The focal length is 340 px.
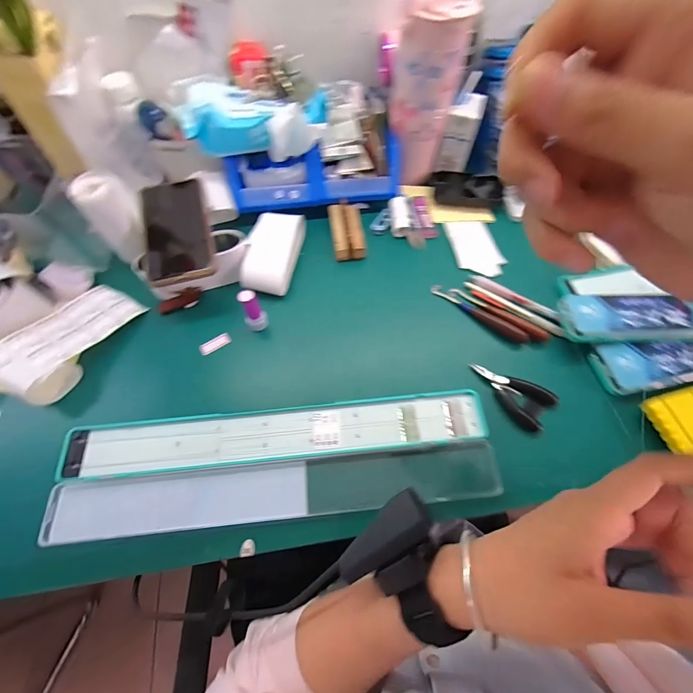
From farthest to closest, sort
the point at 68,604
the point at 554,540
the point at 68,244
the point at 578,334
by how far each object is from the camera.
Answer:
the point at 68,604
the point at 68,244
the point at 578,334
the point at 554,540

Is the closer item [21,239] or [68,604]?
[21,239]

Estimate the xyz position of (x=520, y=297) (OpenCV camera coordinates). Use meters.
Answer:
(0.229, -0.064, 0.439)

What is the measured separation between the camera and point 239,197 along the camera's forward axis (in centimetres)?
48.9

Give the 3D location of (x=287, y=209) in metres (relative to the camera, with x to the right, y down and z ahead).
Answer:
(-0.084, -0.195, 0.489)

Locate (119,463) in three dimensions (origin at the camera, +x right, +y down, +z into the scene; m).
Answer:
(-0.238, 0.123, 0.357)

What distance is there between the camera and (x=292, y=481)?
0.339 metres

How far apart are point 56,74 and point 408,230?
46.5 cm

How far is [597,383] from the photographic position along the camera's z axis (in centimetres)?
38.2

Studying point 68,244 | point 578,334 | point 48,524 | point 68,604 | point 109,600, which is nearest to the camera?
point 48,524

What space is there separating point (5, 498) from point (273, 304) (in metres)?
0.357

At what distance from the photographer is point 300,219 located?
0.483 meters

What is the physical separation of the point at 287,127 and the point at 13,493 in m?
0.519

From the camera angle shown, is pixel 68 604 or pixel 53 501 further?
pixel 68 604

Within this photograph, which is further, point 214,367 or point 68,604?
point 68,604

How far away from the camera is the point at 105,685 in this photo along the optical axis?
92.8cm

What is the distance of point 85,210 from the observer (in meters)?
0.422

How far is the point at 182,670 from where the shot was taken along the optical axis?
1.254ft

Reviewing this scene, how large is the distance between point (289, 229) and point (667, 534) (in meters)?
0.464

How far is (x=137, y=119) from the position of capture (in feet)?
1.499

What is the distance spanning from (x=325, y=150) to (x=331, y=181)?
0.127ft

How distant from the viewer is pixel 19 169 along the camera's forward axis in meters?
0.497

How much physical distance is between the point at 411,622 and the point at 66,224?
0.549m
